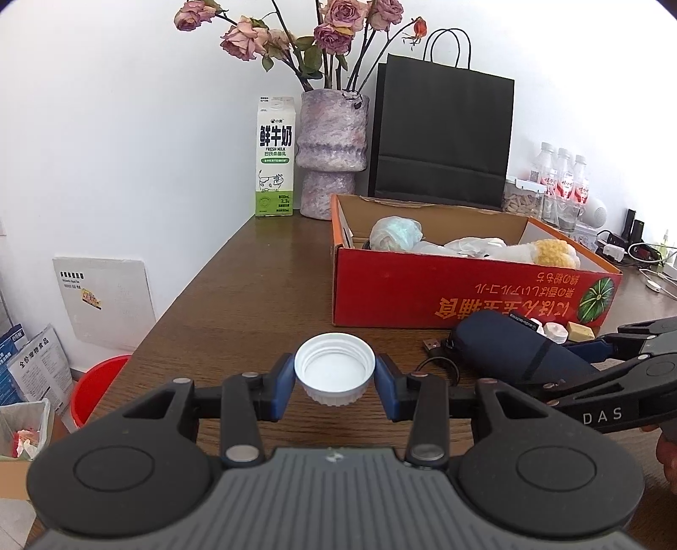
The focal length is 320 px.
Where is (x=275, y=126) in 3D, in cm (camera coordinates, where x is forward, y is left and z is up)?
(50.2, 10.7, 27.7)

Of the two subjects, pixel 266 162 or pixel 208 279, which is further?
pixel 266 162

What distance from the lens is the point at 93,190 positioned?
0.64 meters

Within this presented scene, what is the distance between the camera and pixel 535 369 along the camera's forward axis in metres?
0.17

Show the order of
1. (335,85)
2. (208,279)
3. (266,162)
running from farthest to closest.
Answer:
(266,162), (335,85), (208,279)

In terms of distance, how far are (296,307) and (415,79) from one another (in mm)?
452

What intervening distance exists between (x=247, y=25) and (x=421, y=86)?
1.017 ft

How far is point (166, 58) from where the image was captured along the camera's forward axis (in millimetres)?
506

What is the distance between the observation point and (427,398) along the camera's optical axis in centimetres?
8.5

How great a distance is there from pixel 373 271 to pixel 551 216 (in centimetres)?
50.8

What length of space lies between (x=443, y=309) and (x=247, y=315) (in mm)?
166

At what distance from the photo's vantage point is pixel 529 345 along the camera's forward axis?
0.19m

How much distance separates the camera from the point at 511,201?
53.5 centimetres

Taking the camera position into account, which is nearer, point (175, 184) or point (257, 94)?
point (257, 94)

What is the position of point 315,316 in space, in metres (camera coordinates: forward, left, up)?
(0.275, 0.018, -0.029)

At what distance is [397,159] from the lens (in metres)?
0.51

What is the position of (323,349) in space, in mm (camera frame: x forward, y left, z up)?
(147, 6, -31)

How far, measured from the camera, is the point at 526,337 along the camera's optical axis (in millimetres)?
198

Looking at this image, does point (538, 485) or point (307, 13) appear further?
point (307, 13)

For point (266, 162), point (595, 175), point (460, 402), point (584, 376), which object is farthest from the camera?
point (595, 175)

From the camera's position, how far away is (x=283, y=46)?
1.430 ft

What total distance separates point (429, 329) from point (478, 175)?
390 millimetres

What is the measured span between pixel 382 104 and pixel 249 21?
0.863 ft
